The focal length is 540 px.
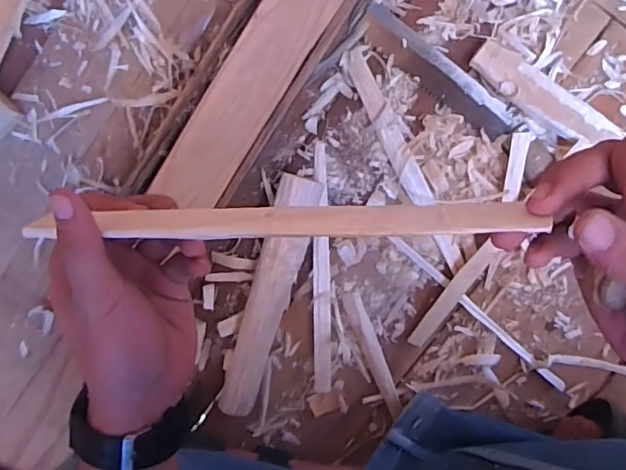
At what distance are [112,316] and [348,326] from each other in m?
0.331

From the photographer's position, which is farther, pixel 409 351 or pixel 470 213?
pixel 409 351

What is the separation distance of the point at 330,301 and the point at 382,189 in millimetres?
127

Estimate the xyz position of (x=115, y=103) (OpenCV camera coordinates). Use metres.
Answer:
(-0.196, -0.131, 0.546)

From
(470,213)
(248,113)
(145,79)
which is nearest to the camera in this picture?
(470,213)

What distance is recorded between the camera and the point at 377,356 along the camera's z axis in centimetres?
57.3

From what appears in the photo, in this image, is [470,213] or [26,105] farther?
[26,105]

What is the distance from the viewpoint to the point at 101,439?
29.7cm

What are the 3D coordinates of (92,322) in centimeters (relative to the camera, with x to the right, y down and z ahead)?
(-10.8, 4.3, 27.1)

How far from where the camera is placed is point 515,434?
523mm

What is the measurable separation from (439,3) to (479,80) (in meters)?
0.084

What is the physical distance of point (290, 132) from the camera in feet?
1.808

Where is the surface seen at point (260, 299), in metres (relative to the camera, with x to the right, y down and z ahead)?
(-0.052, 0.064, 0.542)

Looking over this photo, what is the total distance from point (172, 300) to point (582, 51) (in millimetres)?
459

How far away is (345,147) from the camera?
55.0 cm

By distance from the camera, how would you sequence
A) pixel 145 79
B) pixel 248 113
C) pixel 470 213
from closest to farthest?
pixel 470 213
pixel 248 113
pixel 145 79

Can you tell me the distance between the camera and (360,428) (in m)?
0.584

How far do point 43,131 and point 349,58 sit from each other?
315 mm

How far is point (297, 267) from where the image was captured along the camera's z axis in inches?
21.45

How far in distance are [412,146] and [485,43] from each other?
11.8cm

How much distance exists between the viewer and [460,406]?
0.576 meters

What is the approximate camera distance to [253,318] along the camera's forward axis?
0.547 meters

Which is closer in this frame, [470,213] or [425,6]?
[470,213]
